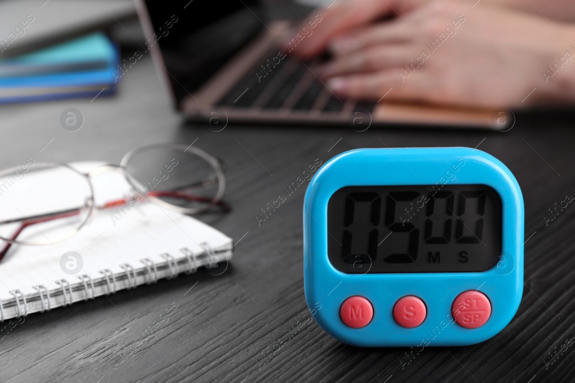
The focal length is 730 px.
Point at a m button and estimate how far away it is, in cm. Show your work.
Pixel: (356, 312)
Edge pixels: (339, 311), (372, 312)
Apparent size = sqrt((372 - 339)**2 + (312 - 311)**2) = 33 px
Actual size ~ 1.0 cm
Depth = focal length * actual size / apparent size = 730 * 1.0 / 33 = 22.1 cm
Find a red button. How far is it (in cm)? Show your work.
Pixel: (471, 309)
Edge pixels: (453, 316), (490, 302)
Apparent size = sqrt((490 - 453)**2 + (316 - 302)**2) = 40 px
Actual size ~ 1.2 cm
Depth = focal length * actual size / apparent size = 730 * 1.2 / 40 = 21.9 cm
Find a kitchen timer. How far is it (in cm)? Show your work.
Pixel: (414, 246)
Edge pixels: (303, 247), (523, 242)
Apparent size = sqrt((523 - 303)**2 + (247 - 242)**2) = 220 px
Actual size ~ 6.6 cm
Depth = focal length * actual size / apparent size = 730 * 6.6 / 220 = 21.9 cm
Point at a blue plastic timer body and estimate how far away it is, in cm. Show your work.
Pixel: (412, 284)
Edge pixels: (304, 265), (522, 235)
Apparent size = sqrt((522 - 304)**2 + (265 - 235)**2) = 220 px
Actual size ~ 6.6 cm
Depth = focal length * actual size / apparent size = 730 * 6.6 / 220 = 21.9 cm
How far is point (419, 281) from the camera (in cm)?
21.9
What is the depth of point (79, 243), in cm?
26.7
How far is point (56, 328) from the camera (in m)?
0.235
